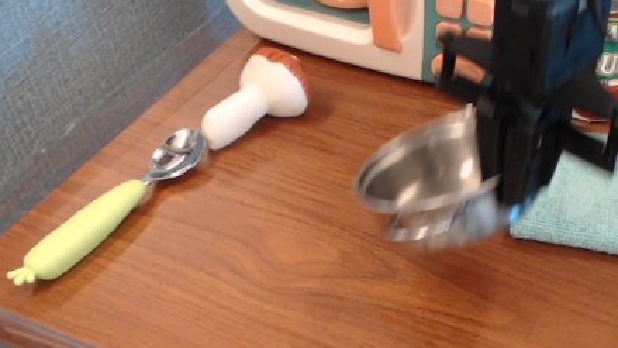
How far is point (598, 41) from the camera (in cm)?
37.4
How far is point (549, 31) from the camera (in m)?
0.340
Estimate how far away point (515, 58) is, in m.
0.358
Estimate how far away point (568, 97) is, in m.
0.354
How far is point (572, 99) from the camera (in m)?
0.353
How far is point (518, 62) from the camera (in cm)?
35.8
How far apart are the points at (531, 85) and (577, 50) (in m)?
0.026
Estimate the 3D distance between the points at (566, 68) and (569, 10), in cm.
2.8
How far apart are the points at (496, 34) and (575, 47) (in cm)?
3.4
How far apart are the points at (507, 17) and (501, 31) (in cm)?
0.7
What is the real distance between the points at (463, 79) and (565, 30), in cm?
6.4
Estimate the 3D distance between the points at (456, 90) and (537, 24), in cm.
6.9
